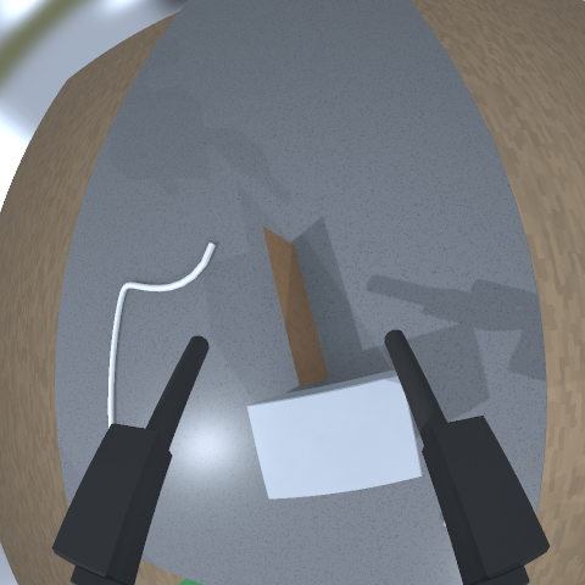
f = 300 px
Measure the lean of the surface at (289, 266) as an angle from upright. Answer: Approx. 13 degrees.
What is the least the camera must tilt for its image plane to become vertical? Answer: Approx. 70 degrees.
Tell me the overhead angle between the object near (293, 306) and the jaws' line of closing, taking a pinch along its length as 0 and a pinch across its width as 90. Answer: Approx. 78 degrees.
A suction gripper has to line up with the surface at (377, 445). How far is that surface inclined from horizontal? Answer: Approx. 0 degrees.
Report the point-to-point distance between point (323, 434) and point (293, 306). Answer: Approx. 9.7 centimetres.
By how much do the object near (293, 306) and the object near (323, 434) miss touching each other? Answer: Approx. 0.5 centimetres.
